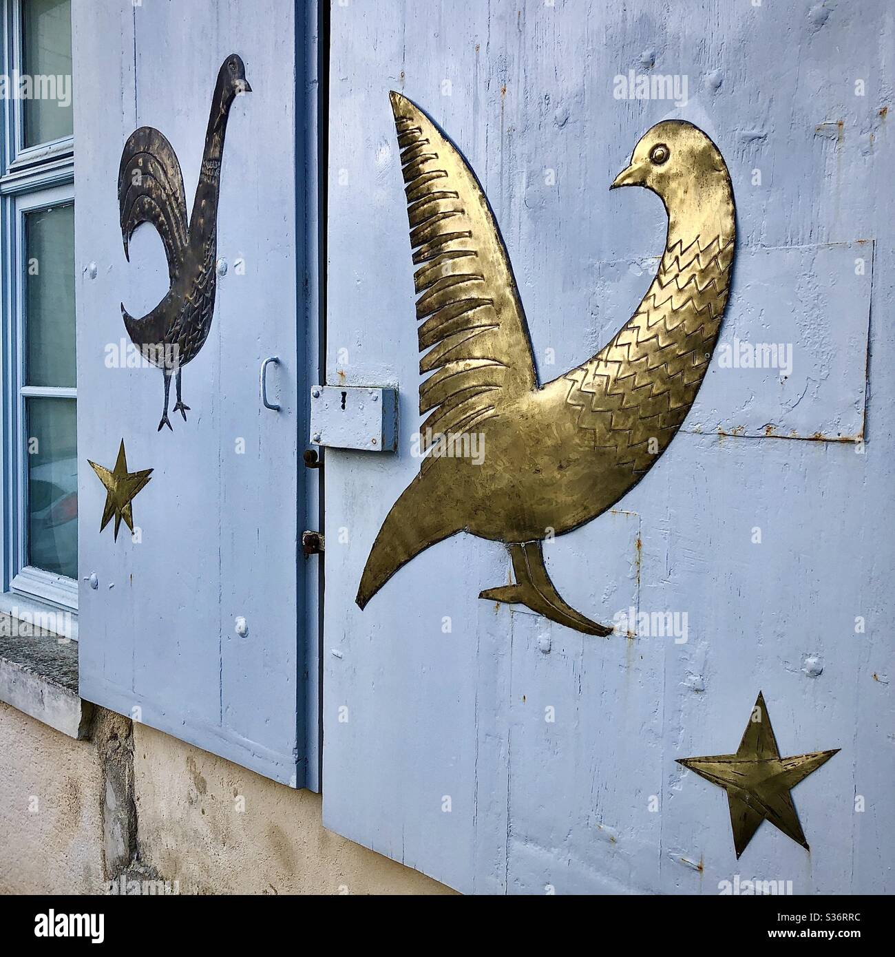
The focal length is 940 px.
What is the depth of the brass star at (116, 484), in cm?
260.5
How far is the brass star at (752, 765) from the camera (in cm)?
143.8
